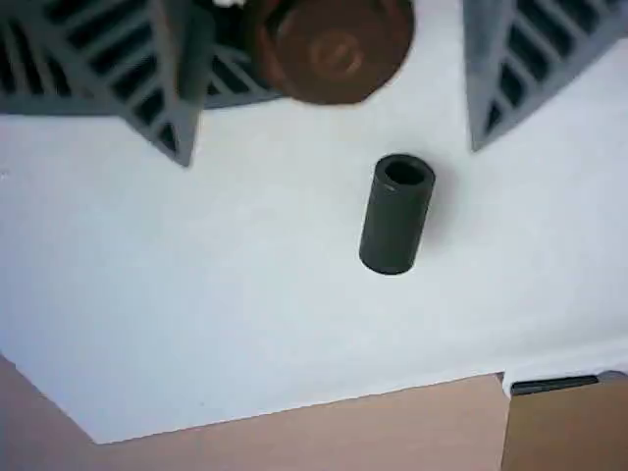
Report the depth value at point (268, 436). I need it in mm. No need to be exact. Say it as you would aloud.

one hundred ninety-seven millimetres

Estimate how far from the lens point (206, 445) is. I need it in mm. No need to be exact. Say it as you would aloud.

one hundred ninety-three millimetres

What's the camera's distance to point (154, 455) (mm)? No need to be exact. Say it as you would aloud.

one hundred eighty-nine millimetres

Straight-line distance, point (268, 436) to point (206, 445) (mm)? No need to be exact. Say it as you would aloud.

twenty-seven millimetres

